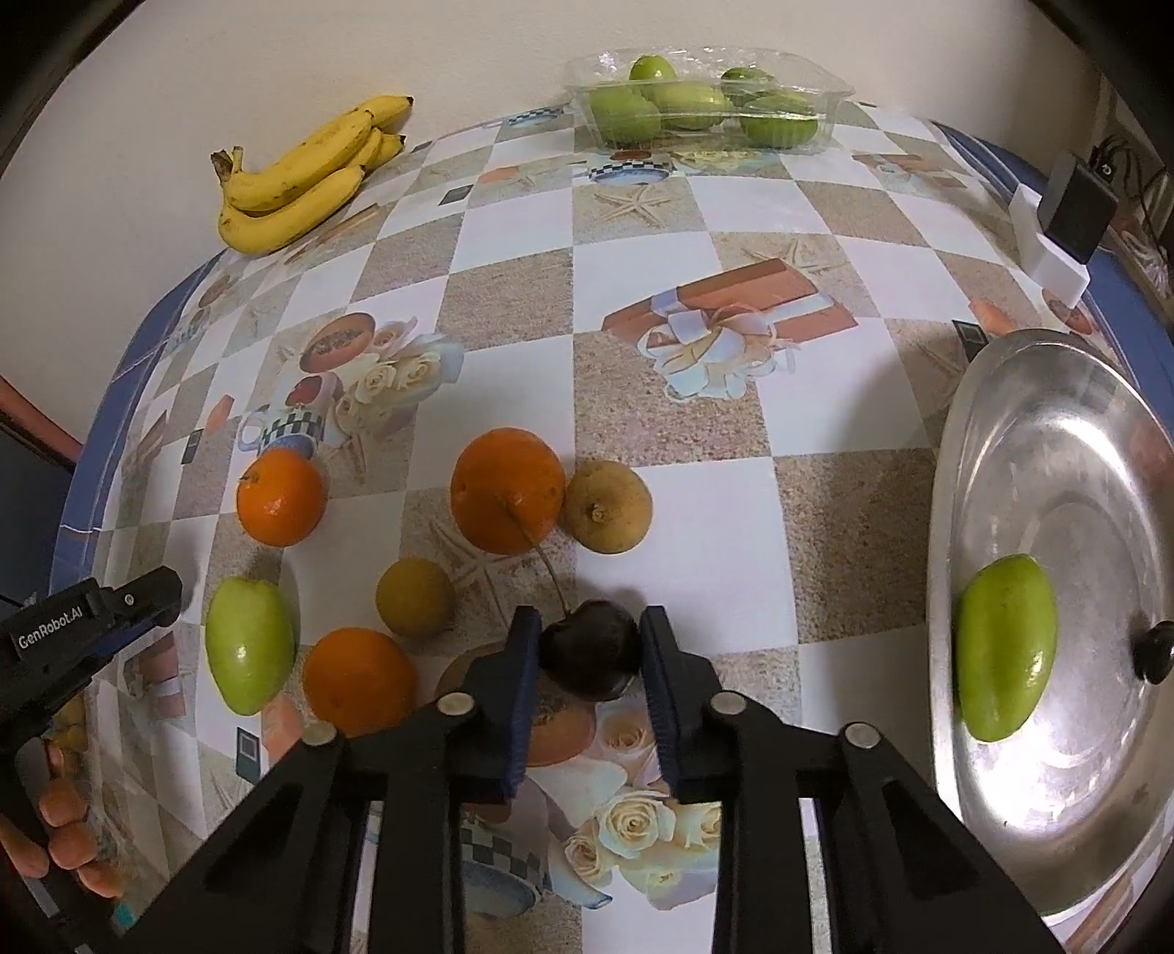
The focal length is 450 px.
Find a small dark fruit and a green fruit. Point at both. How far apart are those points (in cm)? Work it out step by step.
Small dark fruit: pixel (588, 650), depth ≈ 11.0 cm
Green fruit: pixel (250, 634), depth ≈ 12.3 cm
Offset across the image ≈ 12.0 cm
Depth offset = 12.3 − 11.0 = 1.3 cm
Straight-line distance = √(offset across the image² + depth offset²) = √(12.0² + 1.3²) = 12.1 cm
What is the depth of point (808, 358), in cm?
15.0
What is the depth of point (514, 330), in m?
0.180
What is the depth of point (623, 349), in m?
0.166
